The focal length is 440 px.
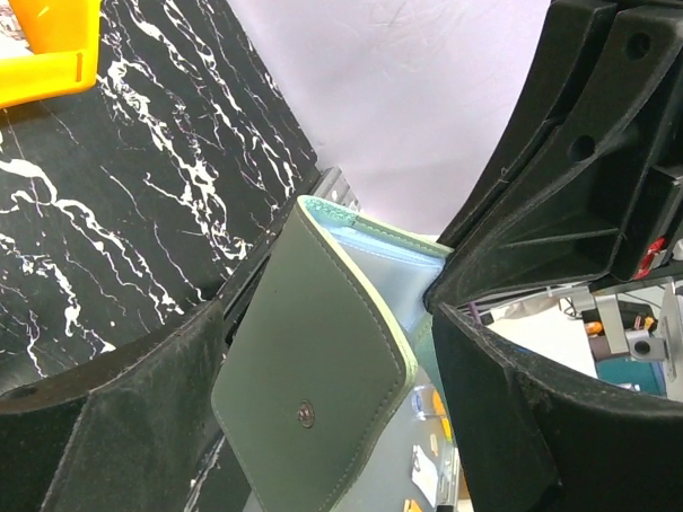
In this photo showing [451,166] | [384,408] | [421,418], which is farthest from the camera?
[421,418]

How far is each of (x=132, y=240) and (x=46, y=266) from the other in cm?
7.3

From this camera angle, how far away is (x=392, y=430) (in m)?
0.639

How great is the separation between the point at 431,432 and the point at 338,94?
57.1cm

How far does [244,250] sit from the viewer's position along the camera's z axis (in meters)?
0.470

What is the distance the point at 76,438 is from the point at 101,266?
0.977 ft

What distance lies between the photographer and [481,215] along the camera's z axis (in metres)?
0.176

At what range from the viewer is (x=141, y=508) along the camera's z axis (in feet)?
0.280

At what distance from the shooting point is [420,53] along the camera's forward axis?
1.875 ft

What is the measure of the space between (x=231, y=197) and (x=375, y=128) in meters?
0.271

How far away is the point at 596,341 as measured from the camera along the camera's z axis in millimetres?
2820

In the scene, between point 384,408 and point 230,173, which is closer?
point 384,408

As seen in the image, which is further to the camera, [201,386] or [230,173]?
[230,173]

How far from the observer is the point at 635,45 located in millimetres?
140

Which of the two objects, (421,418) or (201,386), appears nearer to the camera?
(201,386)

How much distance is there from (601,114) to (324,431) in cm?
13.6

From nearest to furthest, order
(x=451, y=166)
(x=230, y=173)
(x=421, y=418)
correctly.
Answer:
(x=230, y=173) < (x=451, y=166) < (x=421, y=418)

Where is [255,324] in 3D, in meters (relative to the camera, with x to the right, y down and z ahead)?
(-0.030, 0.024, 0.154)

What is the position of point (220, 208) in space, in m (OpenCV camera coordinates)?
(-0.125, -0.050, 0.457)

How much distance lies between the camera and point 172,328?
0.369 feet

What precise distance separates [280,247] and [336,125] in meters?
0.550

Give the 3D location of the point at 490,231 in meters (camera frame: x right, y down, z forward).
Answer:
(0.057, -0.009, 0.169)

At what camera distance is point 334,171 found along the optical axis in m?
0.700
